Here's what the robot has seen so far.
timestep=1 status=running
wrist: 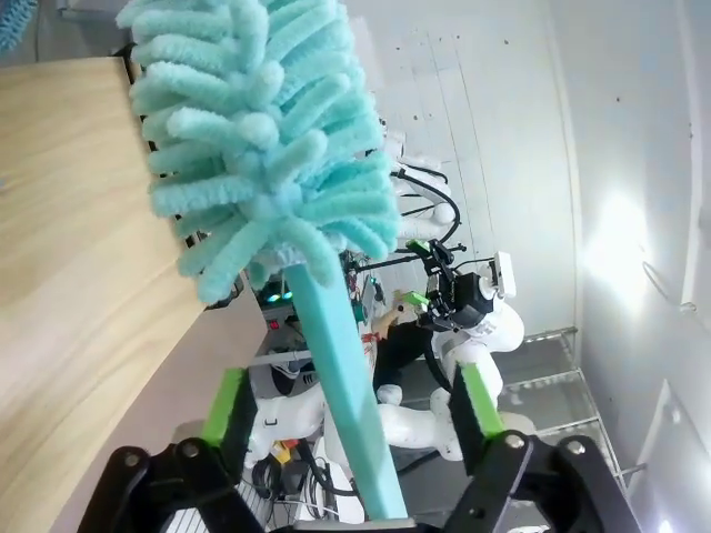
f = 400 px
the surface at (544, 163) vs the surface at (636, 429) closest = The surface at (636, 429).
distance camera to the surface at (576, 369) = 3.46 meters.
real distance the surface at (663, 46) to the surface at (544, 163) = 1.78 meters.
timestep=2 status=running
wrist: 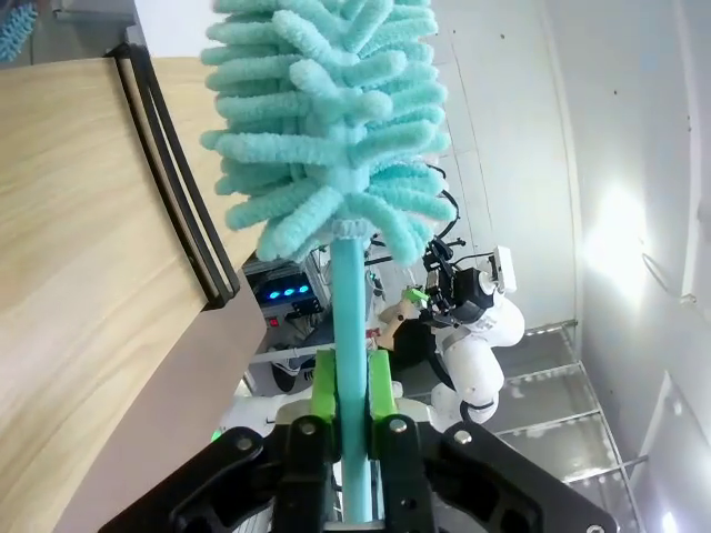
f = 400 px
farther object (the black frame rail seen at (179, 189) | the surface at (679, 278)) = The surface at (679, 278).
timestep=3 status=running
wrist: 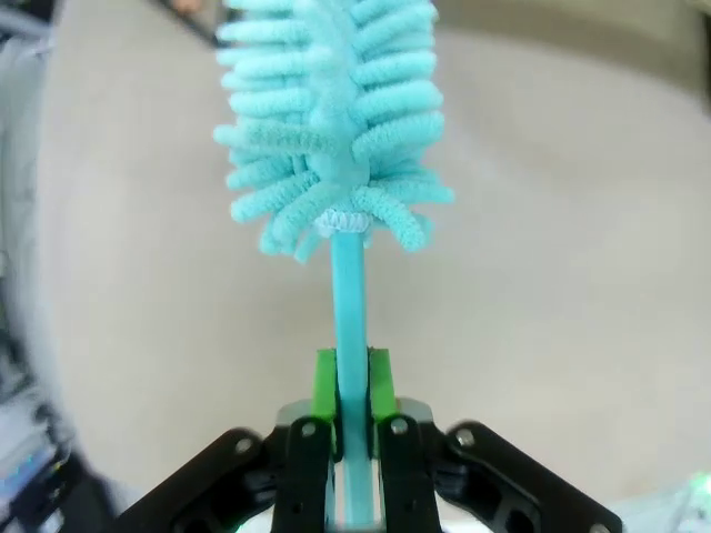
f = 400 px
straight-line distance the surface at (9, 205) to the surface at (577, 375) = 0.54 meters.
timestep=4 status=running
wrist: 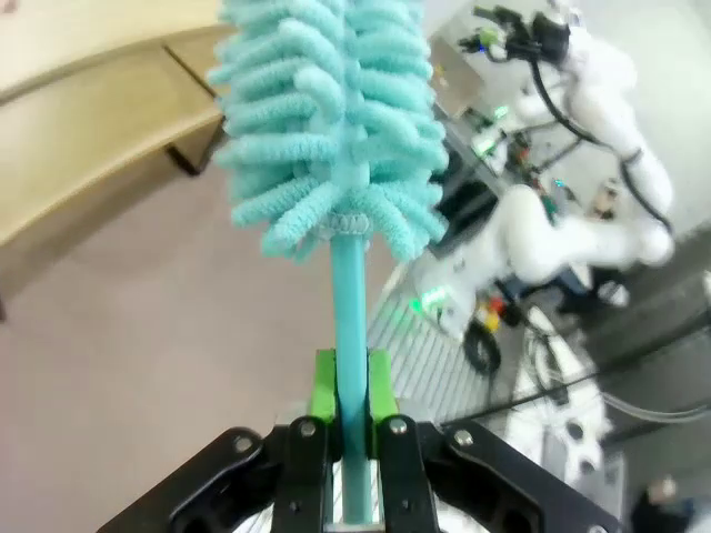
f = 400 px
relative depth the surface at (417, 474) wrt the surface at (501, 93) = -2.61 meters.
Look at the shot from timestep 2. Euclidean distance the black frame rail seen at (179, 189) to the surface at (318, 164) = 0.19 meters.
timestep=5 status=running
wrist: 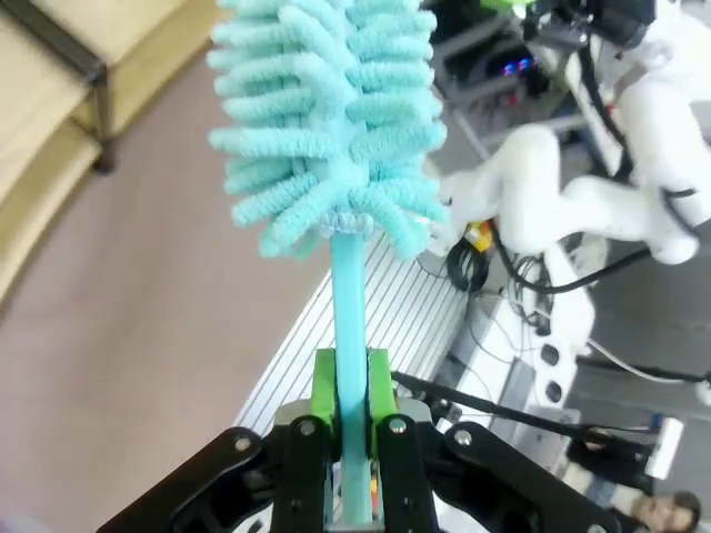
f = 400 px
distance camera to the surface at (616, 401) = 2.21 meters.
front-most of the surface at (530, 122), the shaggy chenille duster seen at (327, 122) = The shaggy chenille duster seen at (327, 122).
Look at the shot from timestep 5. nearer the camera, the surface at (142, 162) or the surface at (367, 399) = The surface at (367, 399).
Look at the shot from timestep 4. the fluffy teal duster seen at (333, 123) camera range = 0.10 meters.
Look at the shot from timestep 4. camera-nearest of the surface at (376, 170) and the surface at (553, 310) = The surface at (376, 170).
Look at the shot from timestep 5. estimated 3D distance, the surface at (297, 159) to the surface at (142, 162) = 0.55 meters.
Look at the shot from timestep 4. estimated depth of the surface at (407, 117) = 0.10 meters.
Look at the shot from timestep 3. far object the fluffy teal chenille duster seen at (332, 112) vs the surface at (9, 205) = The surface at (9, 205).
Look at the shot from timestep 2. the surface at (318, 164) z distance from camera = 0.10 meters.
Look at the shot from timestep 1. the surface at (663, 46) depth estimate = 1.40 meters.
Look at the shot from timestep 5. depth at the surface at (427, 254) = 1.04 meters.
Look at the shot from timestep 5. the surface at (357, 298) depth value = 0.12 meters.
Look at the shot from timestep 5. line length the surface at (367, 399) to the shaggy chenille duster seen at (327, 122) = 0.08 meters.
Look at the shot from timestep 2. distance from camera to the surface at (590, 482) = 2.47 meters.
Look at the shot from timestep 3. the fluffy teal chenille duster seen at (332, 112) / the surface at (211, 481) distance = 0.10 meters.
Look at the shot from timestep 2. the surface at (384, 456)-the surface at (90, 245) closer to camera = The surface at (384, 456).
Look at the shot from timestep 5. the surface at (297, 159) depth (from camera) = 0.11 meters.
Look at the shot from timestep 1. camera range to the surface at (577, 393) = 3.22 meters.
